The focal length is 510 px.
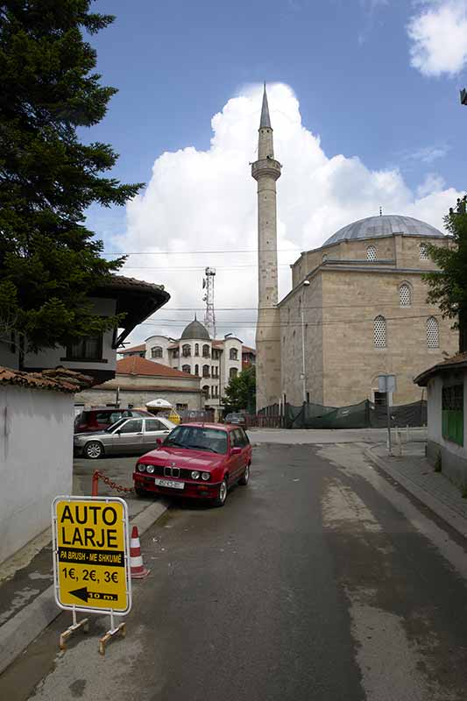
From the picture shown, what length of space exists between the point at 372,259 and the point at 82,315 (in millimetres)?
42788

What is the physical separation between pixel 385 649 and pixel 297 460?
13759 mm

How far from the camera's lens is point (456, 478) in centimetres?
1160

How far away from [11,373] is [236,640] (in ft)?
12.4

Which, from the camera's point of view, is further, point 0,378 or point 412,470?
point 412,470

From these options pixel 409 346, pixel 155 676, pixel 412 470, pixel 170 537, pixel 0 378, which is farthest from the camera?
pixel 409 346

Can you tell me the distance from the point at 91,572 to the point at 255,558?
103 inches

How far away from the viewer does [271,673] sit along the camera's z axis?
3604mm

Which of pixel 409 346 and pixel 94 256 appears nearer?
pixel 94 256

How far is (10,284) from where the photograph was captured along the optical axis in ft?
30.7

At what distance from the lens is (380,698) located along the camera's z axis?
3305mm

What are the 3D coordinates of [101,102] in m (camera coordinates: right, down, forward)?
(-2.85, -5.35, 11.09)

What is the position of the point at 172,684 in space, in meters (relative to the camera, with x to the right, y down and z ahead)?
(-0.41, 2.25, 3.46)

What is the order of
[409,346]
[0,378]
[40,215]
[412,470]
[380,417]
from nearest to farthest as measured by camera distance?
1. [0,378]
2. [40,215]
3. [412,470]
4. [380,417]
5. [409,346]

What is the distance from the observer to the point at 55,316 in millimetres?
9719

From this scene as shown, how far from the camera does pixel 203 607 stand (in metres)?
4.79

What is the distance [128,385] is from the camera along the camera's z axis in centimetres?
4425

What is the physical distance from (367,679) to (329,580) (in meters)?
2.05

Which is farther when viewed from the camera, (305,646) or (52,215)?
(52,215)

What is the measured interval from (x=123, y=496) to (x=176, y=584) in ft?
15.8

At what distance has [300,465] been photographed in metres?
16.1

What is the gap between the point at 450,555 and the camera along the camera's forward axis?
6.60 metres

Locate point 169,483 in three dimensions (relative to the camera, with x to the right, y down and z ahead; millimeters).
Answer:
(-1151, 2389, 9266)
